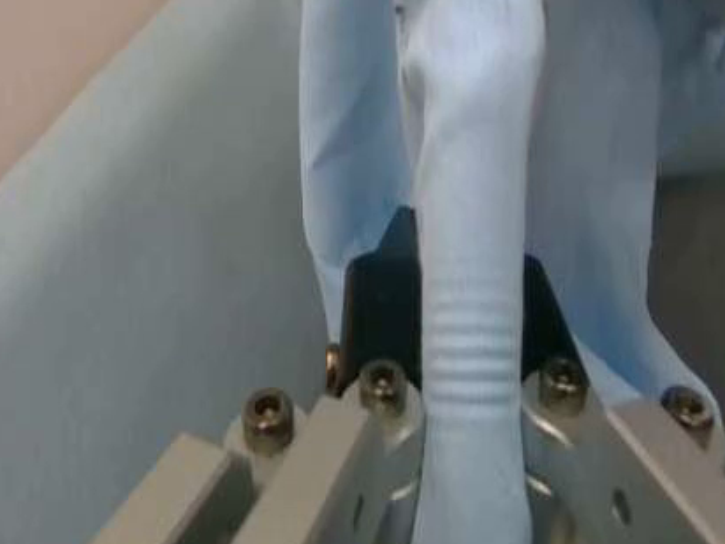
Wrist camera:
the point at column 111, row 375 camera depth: 51cm
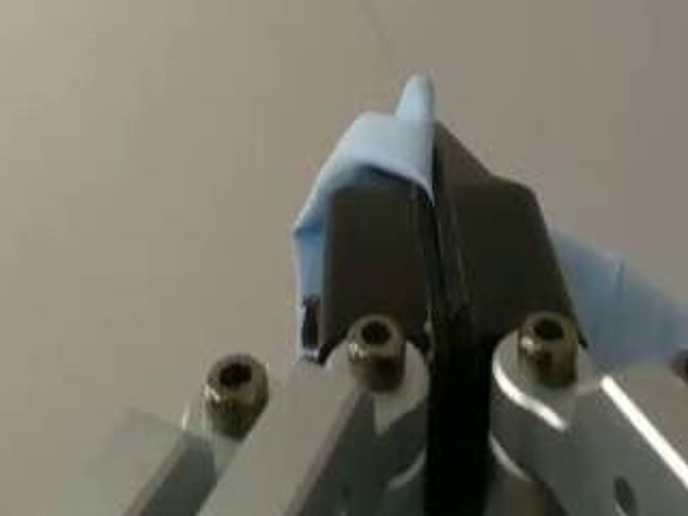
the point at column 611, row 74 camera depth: 51cm
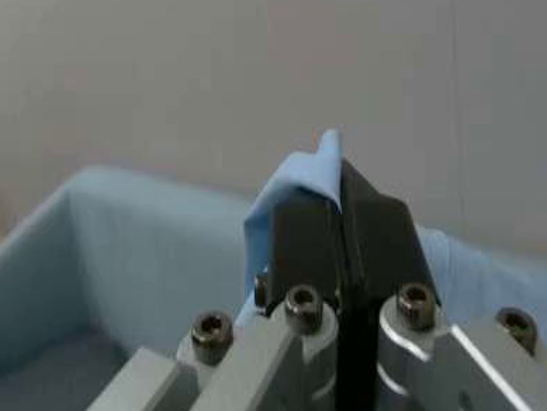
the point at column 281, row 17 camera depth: 74cm
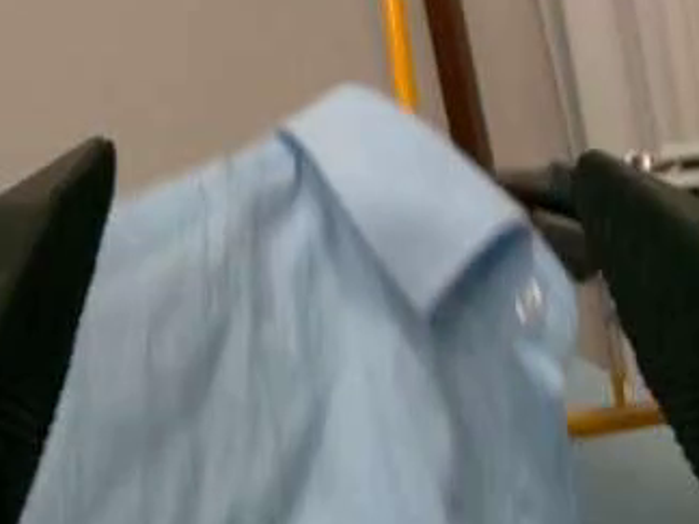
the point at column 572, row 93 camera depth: 124cm
